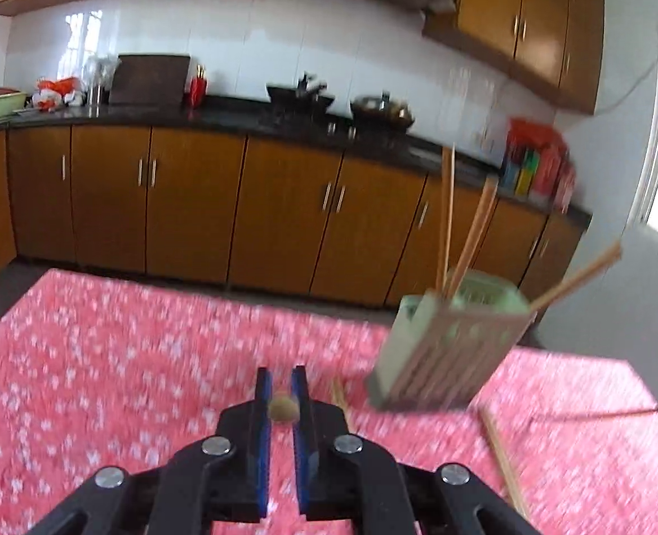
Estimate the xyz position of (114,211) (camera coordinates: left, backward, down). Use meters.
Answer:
(0.907, -1.266, -0.260)

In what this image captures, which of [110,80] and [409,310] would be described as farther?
[110,80]

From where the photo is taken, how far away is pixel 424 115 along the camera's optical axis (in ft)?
6.078

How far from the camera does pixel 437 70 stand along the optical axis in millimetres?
1733

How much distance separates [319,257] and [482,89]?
4.952ft

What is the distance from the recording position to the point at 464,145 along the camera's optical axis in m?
1.963

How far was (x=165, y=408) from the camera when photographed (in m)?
0.266

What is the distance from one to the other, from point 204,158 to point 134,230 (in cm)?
44.9

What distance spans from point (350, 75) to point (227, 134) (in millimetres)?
877

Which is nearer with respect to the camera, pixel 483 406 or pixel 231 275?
pixel 483 406

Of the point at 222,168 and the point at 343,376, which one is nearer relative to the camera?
the point at 343,376

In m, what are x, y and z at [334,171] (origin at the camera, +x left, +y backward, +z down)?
(-0.028, -1.363, -0.385)

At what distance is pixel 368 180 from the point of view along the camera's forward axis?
4.598 feet

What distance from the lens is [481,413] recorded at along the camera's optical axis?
0.368 metres

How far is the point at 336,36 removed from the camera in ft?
5.174

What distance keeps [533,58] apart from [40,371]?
222.0 cm

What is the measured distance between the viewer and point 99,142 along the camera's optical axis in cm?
111.8

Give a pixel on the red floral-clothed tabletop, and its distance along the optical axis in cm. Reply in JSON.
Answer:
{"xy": [85, 377], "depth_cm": 25.9}
